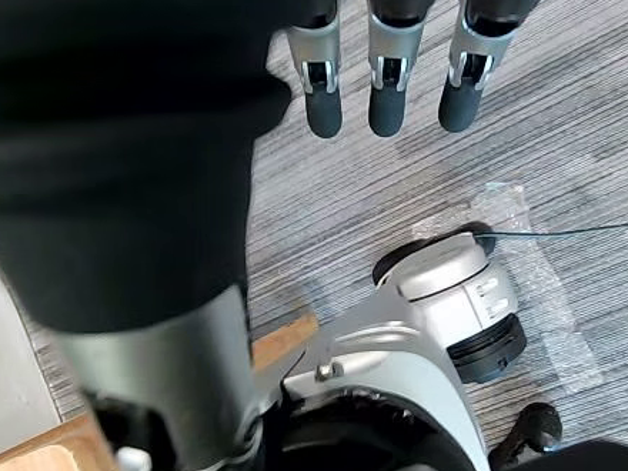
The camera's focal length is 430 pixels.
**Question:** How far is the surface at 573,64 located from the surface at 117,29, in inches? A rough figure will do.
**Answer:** About 28 in.

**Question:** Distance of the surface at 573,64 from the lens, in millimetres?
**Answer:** About 586 mm.

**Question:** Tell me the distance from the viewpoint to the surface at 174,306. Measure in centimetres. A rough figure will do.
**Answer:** About 7 cm.

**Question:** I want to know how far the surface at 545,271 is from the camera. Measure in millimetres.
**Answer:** About 618 mm.

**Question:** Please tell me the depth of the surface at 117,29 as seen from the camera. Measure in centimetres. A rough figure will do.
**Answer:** About 5 cm.

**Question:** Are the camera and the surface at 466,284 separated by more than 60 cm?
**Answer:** No.

